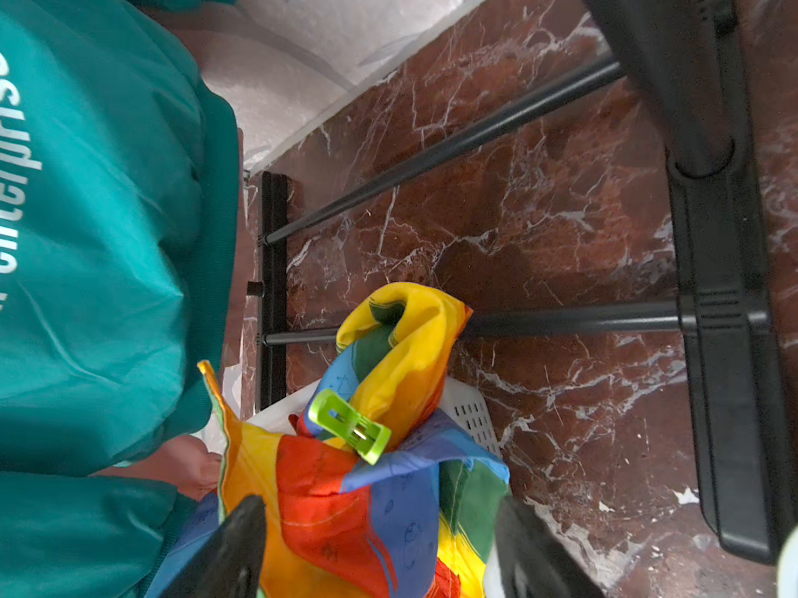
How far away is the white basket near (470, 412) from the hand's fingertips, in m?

Approximately 0.203 meters.

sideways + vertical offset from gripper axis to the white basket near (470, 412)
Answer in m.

Right: 0.071 meters and down: 0.110 meters.

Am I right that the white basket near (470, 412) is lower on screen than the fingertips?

No.

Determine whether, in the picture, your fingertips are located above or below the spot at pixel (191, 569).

Above.

